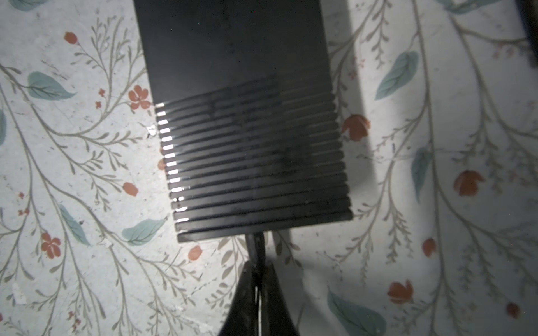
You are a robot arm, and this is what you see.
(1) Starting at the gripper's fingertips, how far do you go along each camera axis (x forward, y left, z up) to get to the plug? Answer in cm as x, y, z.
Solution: (-0.9, 0.0, 1.6)
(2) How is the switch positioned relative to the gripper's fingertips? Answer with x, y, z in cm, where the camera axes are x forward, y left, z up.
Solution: (-2.4, 0.7, 6.7)
